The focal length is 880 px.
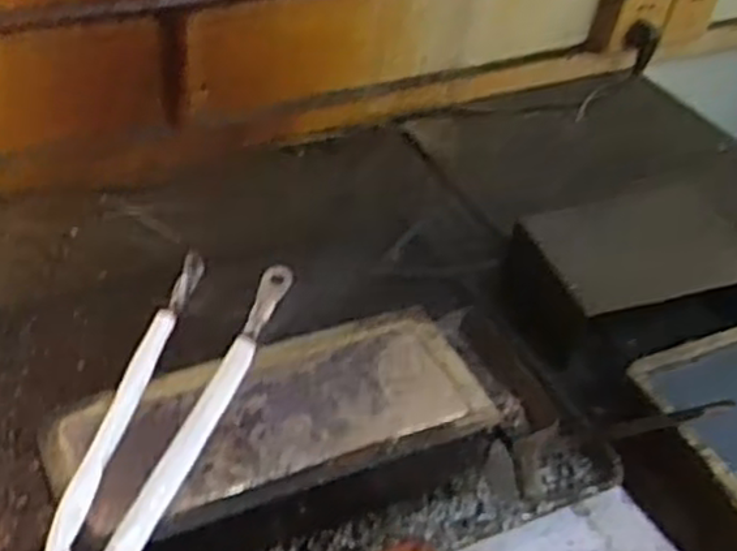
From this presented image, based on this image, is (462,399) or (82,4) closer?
(462,399)

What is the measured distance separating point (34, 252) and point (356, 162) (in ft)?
1.323

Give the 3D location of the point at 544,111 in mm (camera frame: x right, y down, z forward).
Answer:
(245, -229, 1291)

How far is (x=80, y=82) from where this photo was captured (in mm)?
986

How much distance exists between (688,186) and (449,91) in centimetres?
33.2

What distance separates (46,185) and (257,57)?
0.979ft

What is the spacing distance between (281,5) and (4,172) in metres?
0.381

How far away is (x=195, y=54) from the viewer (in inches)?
41.15

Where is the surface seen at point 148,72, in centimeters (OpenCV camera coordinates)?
(-25.4, -23.3, 100.9)

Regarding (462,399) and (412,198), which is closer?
(462,399)

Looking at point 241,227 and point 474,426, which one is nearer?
point 474,426

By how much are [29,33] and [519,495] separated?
0.686 meters

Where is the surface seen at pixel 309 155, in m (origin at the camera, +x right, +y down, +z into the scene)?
(-0.076, -0.151, 1.124)

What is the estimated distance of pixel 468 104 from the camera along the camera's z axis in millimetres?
1290

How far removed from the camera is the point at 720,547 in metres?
0.749

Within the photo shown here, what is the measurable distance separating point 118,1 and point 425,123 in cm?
48.6

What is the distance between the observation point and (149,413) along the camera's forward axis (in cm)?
66.0

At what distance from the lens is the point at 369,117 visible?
1172 mm

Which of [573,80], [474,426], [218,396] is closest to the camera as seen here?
[218,396]

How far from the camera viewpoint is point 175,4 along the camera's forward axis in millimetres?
965

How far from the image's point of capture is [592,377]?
2.957 ft

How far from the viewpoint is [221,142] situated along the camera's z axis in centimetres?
112.3

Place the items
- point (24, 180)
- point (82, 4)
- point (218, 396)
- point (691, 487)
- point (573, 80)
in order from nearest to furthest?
point (218, 396)
point (691, 487)
point (82, 4)
point (24, 180)
point (573, 80)
